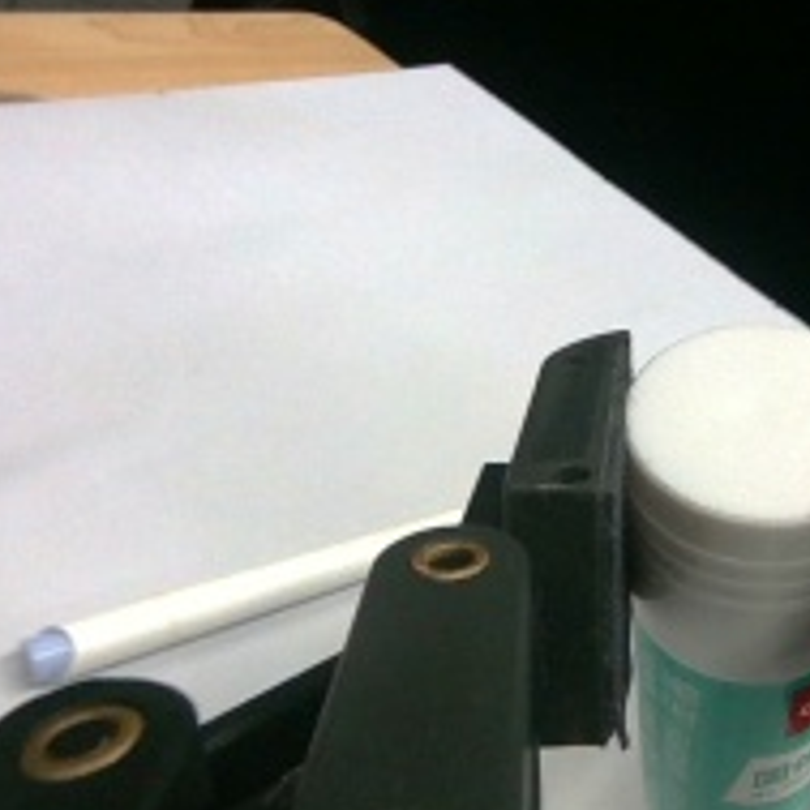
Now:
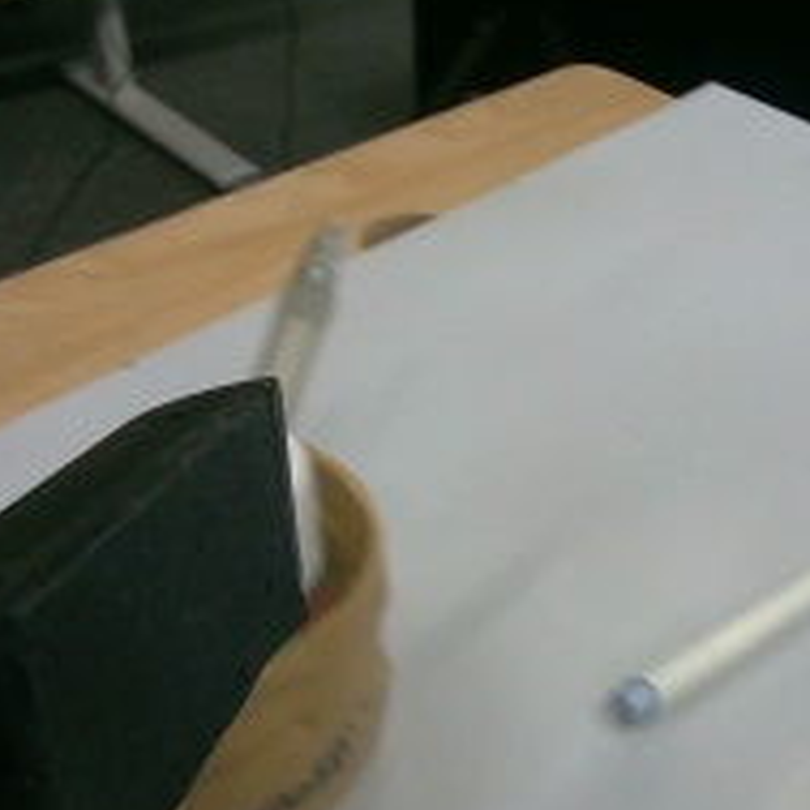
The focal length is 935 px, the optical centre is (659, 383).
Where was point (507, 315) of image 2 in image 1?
[91, 214]
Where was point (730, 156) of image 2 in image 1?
[434, 133]
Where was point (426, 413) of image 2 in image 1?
out of view
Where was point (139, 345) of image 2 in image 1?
out of view
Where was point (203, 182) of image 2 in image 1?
out of view
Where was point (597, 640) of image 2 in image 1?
[36, 572]
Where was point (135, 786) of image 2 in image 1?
on the gripper
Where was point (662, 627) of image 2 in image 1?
[131, 571]
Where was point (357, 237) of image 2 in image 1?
out of view
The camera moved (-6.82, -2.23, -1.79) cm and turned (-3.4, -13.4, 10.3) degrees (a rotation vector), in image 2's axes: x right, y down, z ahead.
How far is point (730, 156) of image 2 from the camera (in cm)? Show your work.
Same point in image 1: (434, 133)
Lens distortion: small
With the camera's turn undone = (434, 133) rotated by (3.4, 13.4, -10.3) degrees = (609, 106)
Parallax in x = 609 - 730 = -121 px
Pixels from centre = 609 - 659 = -50 px
Depth = (focal length * move right - pixels from centre * move ahead) / parallax = (935 * (-6.82) - (-50) * (-1.79)) / (-121) = (-6376.7 - 89.5) / (-121) = -6466.2 / (-121) = 53.4 cm
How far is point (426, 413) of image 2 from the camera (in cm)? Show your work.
Same point in image 1: out of view, so can't triangulate
Depth by eye: about 33.2 cm
